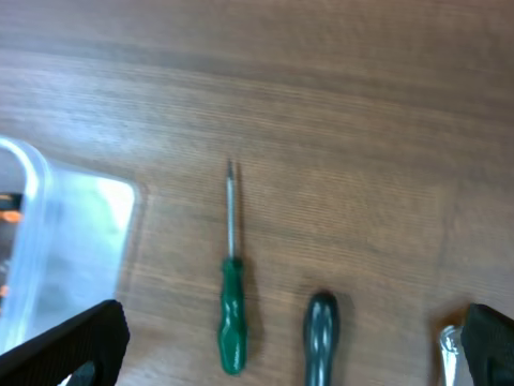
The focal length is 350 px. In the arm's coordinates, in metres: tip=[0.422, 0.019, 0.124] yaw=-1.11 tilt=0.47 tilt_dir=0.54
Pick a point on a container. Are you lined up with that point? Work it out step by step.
Container: pixel (71, 234)
Going straight down, the gripper lands at: (305, 252)
Offset right in the picture ~ -0.166 m
Offset up in the picture ~ 0.011 m
Picture right, in the arm's axes = (cos(yaw), sin(yaw)) = (cos(-1.11), sin(-1.11)) = (0.445, -0.896)
Picture up, in the arm's axes = (-sin(yaw), cos(yaw)) = (0.896, 0.445)
Move = offset right * picture right + offset up * picture up = -0.166 * (0.445, -0.896) + 0.011 * (0.896, 0.445) = (-0.064, 0.154) m
Target = tip + move = (0.422, 0.019) + (-0.064, 0.154) = (0.358, 0.173) m
Distance to move = sqrt((-0.064)**2 + 0.154**2) = 0.167 m
Lined up (within 0.02 m)? 0.167 >= 0.02, so no
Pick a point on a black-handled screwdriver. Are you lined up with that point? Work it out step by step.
Black-handled screwdriver: pixel (321, 320)
Going straight down, the gripper lands at: (305, 252)
Offset right in the picture ~ 0.010 m
Offset up in the picture ~ -0.038 m
Picture right, in the arm's axes = (cos(yaw), sin(yaw)) = (cos(-1.11), sin(-1.11)) = (0.445, -0.896)
Picture up, in the arm's axes = (-sin(yaw), cos(yaw)) = (0.896, 0.445)
Move = offset right * picture right + offset up * picture up = 0.010 * (0.445, -0.896) + (-0.038) * (0.896, 0.445) = (-0.030, -0.026) m
Target = tip + move = (0.422, 0.019) + (-0.030, -0.026) = (0.392, -0.007) m
Distance to move = sqrt((-0.030)**2 + (-0.026)**2) = 0.040 m
Lined up (within 0.02 m)? 0.040 >= 0.02, so no
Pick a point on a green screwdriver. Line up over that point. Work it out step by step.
Green screwdriver: pixel (232, 320)
Going straight down, the gripper lands at: (305, 252)
Offset right in the picture ~ -0.045 m
Offset up in the picture ~ -0.041 m
Picture right, in the arm's axes = (cos(yaw), sin(yaw)) = (cos(-1.11), sin(-1.11)) = (0.445, -0.896)
Picture up, in the arm's axes = (-sin(yaw), cos(yaw)) = (0.896, 0.445)
Move = offset right * picture right + offset up * picture up = -0.045 * (0.445, -0.896) + (-0.041) * (0.896, 0.445) = (-0.057, 0.022) m
Target = tip + move = (0.422, 0.019) + (-0.057, 0.022) = (0.365, 0.041) m
Distance to move = sqrt((-0.057)**2 + 0.022**2) = 0.061 m
Already lined up (within 0.02 m)? 0.061 >= 0.02, so no
